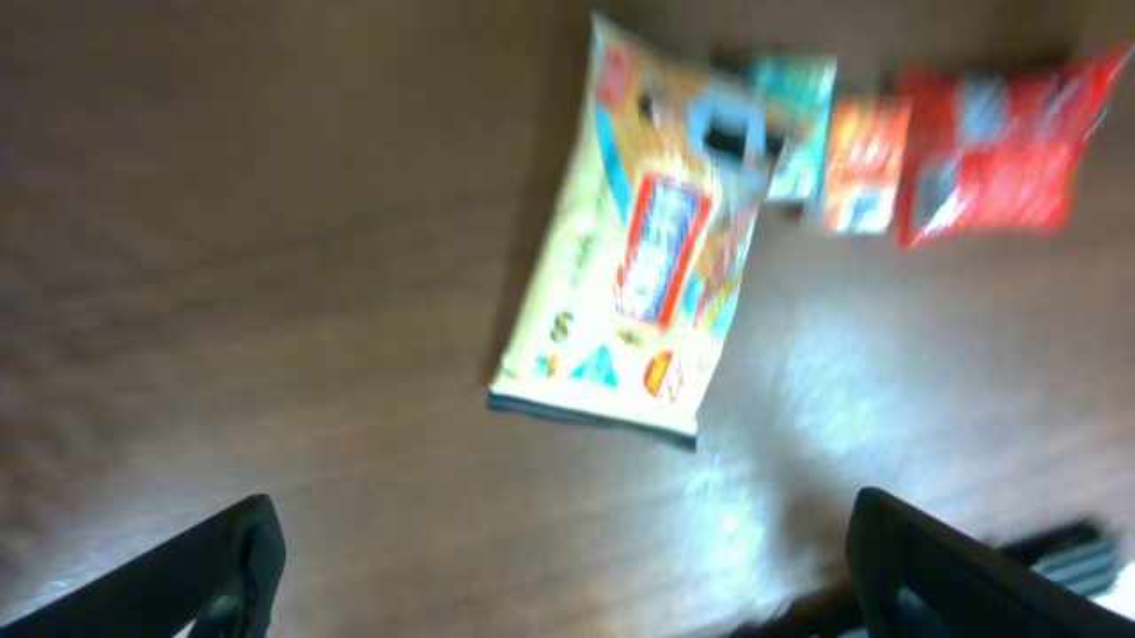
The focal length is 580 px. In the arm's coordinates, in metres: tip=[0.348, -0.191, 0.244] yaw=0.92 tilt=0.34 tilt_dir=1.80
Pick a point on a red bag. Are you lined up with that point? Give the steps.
Red bag: pixel (1002, 126)
Where the gripper would land: (471, 294)
Gap right in the picture ≈ 0.327 m
Gap up in the picture ≈ 0.105 m
Picture right, in the arm's axes = (cos(yaw), sin(yaw)) = (cos(0.92), sin(0.92)) = (0.606, 0.796)
Picture up, in the arm's axes = (-sin(yaw), cos(yaw)) = (-0.796, 0.606)
Move = gap right · picture right + gap up · picture up = 0.327 · (0.606, 0.796) + 0.105 · (-0.796, 0.606) = (0.115, 0.324) m
Goal = tip + move = (0.348, -0.191) + (0.115, 0.324) = (0.463, 0.133) m
Length of the move = √(0.115² + 0.324²) = 0.344 m
Lined up (within 0.02 m)? 0.344 ≥ 0.02, so no
